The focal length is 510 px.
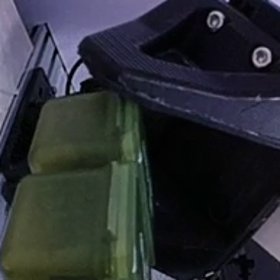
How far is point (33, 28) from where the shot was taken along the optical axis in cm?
70.8

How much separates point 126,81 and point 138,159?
17 millimetres

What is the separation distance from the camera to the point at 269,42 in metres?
0.156

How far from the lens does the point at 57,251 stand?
0.089 meters

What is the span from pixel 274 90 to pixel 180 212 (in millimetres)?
62

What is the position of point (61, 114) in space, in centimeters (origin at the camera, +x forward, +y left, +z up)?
(11.7, 1.8, 0.6)

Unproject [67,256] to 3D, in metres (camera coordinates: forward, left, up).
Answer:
(0.088, 0.012, -0.020)

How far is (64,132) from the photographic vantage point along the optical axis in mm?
112

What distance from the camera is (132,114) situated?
11.7cm

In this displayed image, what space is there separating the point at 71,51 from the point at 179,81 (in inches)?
25.02

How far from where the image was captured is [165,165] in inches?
7.60

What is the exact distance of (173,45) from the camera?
154 millimetres

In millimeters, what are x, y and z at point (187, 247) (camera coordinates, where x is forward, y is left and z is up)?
(170, -17, -36)

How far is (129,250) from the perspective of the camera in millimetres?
90

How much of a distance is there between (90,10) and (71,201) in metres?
0.635

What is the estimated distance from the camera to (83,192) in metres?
0.099

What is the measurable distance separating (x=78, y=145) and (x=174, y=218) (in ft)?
0.249
